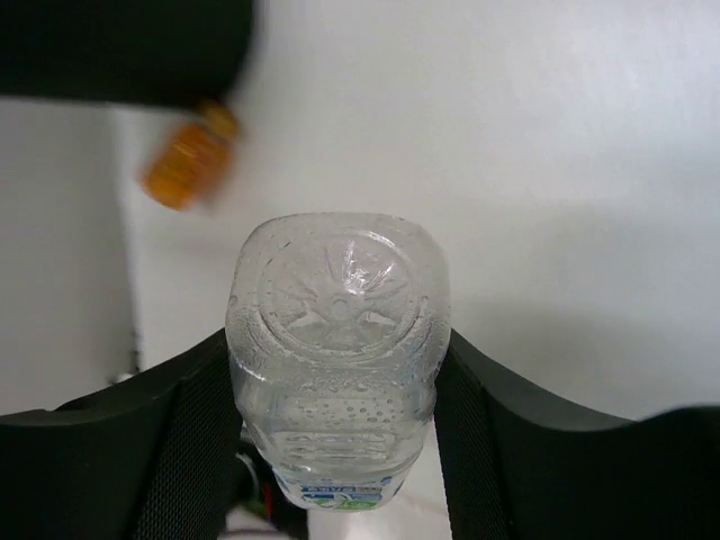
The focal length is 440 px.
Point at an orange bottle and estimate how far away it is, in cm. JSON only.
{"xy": [188, 158], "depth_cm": 45.8}
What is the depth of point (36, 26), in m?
0.291
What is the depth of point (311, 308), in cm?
12.0
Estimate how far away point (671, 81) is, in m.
0.272
